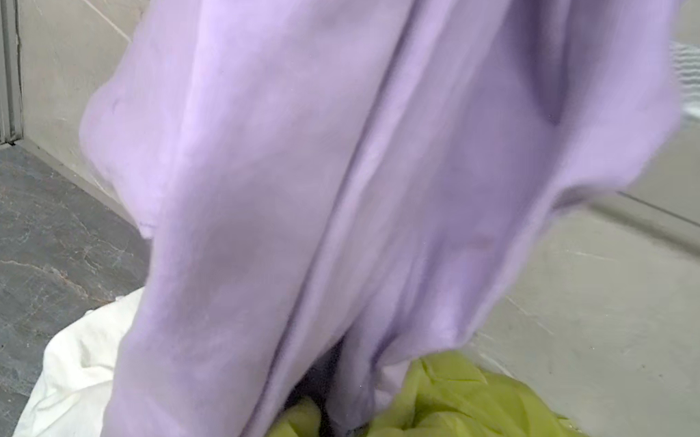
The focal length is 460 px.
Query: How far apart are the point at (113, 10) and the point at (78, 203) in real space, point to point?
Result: Best guess: 21.1 centimetres.
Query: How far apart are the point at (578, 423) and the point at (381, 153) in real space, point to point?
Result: Best guess: 38.5 centimetres.
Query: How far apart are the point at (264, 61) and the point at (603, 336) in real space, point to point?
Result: Best guess: 37.1 centimetres.
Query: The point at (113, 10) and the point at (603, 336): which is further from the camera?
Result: The point at (113, 10) sits farther back.
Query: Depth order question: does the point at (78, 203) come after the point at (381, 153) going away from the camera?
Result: yes
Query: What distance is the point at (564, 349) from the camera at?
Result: The point at (564, 349) sits about 40.5 centimetres away.
